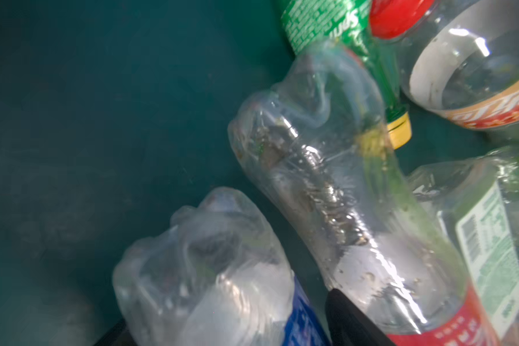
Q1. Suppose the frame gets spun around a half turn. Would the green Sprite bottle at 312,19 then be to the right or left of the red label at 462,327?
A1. Right.

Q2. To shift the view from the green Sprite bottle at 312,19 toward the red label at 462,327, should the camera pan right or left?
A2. Right.

